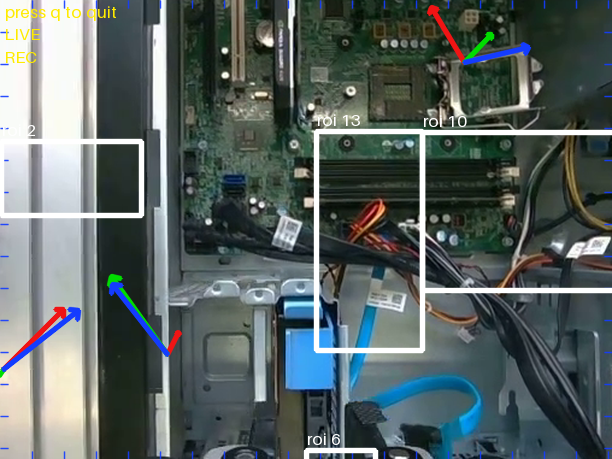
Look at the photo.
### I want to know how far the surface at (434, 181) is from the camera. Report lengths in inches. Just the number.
13.7

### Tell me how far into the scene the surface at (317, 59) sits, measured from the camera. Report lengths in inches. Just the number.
14.0

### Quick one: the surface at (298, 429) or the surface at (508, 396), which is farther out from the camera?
surface at (508, 396)

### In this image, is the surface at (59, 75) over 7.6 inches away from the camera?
yes

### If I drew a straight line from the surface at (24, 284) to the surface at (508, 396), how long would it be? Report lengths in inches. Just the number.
14.0

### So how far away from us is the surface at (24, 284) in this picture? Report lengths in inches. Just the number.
13.8

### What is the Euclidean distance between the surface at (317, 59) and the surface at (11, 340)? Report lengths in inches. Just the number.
12.3

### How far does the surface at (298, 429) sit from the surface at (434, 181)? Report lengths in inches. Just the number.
8.2

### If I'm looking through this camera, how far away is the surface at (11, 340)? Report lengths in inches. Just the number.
13.7

